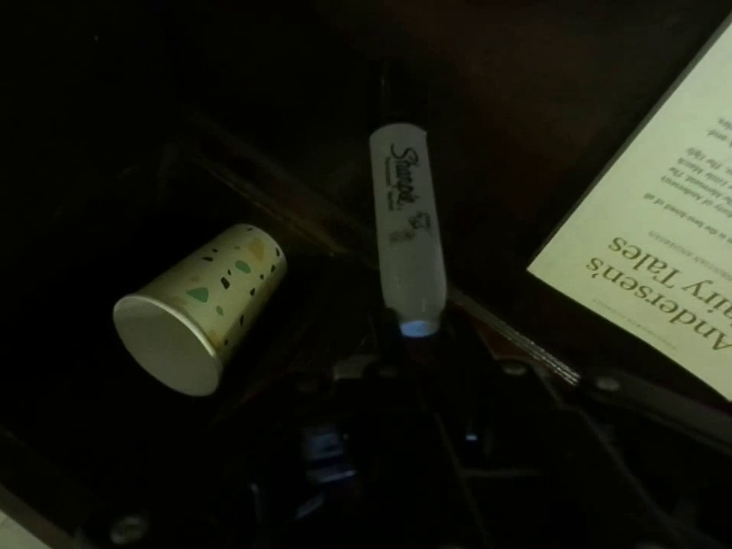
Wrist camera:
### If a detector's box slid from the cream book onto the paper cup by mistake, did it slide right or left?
Left.

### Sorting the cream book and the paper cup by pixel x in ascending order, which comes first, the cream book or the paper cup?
The paper cup.

